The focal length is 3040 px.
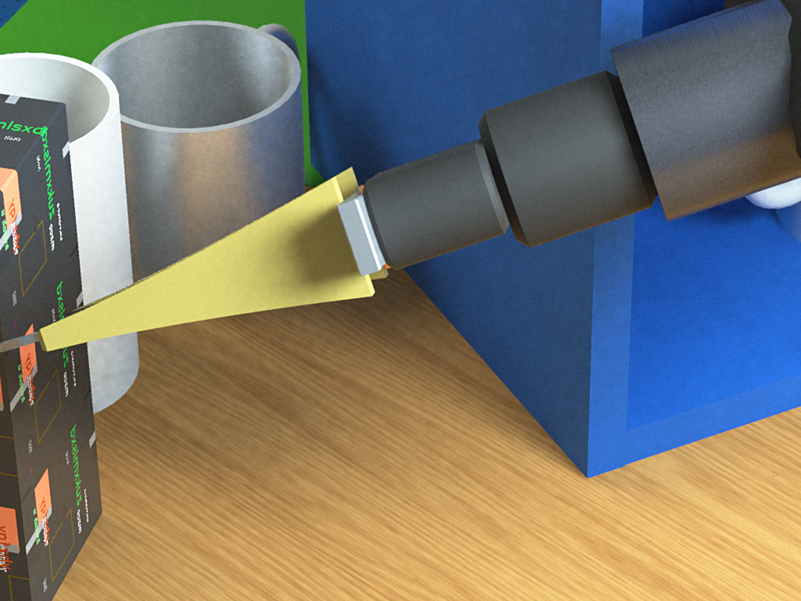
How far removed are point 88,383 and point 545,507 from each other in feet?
0.533

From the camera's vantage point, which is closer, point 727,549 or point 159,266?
point 727,549

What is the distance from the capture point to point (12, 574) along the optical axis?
0.976 metres

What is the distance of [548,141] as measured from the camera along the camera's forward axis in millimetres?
832

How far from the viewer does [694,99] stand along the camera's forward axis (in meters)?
0.823

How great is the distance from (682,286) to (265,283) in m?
0.321

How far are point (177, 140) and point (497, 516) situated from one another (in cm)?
18.0

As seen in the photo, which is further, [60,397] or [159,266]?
[159,266]

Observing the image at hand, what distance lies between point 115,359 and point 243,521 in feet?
0.281

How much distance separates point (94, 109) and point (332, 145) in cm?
14.3

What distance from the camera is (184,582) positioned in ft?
3.303

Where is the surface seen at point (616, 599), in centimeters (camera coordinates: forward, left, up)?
(99.7, -7.1, -9.8)

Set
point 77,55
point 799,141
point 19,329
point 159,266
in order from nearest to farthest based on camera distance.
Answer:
point 799,141
point 19,329
point 159,266
point 77,55

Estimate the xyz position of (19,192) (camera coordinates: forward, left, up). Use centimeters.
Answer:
(91.4, 11.4, 3.3)

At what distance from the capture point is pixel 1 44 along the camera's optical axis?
1.288m

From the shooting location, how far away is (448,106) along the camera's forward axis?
3.505ft

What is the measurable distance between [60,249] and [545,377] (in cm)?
19.2

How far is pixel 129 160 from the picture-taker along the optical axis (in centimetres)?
109.7

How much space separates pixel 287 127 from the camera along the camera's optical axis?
110.5cm

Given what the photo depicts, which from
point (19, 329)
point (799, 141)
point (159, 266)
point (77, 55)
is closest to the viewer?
point (799, 141)

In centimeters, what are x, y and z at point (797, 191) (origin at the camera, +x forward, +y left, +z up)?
(111.3, -14.6, 4.0)

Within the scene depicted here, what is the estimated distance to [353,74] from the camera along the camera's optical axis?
114.3 centimetres

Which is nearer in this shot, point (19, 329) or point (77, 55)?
point (19, 329)
